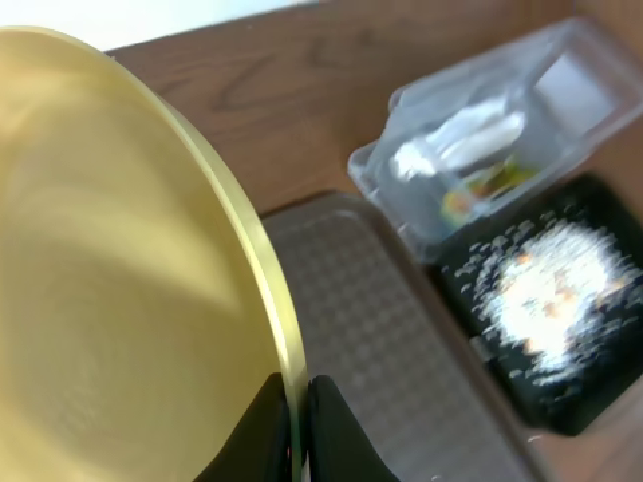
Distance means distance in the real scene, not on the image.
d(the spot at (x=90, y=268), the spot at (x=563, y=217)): 523 mm
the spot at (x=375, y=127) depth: 503 mm
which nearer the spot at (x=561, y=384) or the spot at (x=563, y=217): the spot at (x=561, y=384)
